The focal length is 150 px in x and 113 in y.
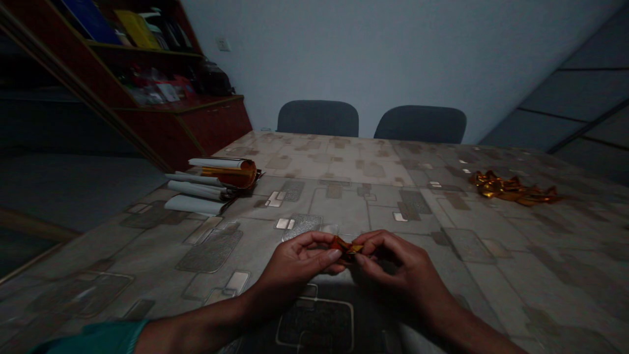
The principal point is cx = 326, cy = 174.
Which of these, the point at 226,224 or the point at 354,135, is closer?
the point at 226,224

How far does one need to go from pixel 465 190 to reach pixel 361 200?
0.303m

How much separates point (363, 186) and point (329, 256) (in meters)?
0.263

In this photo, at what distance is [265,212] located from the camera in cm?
32.7

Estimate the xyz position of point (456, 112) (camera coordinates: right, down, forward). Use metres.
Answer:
(0.592, -0.376, 0.705)

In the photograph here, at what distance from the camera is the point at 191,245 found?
26.1 cm

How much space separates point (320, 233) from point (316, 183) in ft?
0.693

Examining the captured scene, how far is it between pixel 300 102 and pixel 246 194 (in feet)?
2.111

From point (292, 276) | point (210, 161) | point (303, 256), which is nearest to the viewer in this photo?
point (292, 276)

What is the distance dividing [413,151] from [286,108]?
0.640 m

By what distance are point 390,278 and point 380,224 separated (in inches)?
6.01

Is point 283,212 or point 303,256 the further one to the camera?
point 283,212

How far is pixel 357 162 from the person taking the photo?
0.519 meters

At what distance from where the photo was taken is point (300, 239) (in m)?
0.213

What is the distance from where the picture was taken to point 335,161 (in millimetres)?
523

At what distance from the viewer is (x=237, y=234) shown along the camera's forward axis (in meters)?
0.282

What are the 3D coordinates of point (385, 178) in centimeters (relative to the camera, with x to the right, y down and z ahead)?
(17.2, 1.3, 45.2)

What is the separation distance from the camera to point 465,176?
0.479m

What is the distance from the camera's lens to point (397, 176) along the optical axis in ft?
1.520

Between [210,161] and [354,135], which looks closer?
[210,161]

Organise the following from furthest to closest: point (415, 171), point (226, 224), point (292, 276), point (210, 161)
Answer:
point (415, 171), point (210, 161), point (226, 224), point (292, 276)

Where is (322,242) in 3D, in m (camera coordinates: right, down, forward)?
(-0.007, 0.129, 0.223)

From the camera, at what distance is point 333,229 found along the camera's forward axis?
29.6cm
